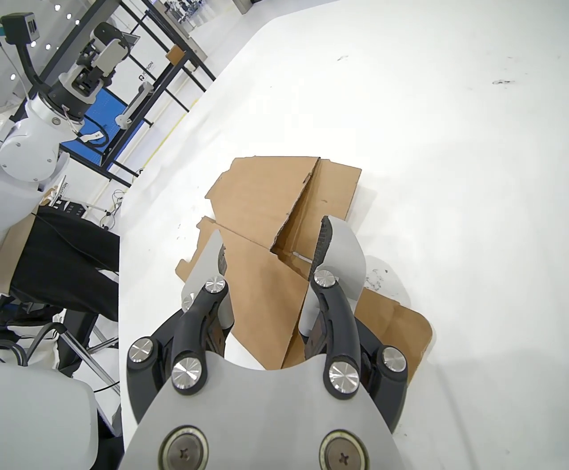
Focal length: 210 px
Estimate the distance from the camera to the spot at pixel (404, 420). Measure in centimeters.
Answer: Approx. 9.4 centimeters
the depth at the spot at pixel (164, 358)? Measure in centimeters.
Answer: Approx. 7.1 centimeters
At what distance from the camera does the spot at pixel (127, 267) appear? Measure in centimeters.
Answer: Approx. 36.6 centimeters
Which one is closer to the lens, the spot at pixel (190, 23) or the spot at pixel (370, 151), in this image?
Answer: The spot at pixel (370, 151)
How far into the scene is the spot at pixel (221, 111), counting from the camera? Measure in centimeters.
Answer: Approx. 40.1 centimeters
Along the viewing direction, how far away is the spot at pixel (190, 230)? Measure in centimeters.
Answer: Approx. 29.0 centimeters
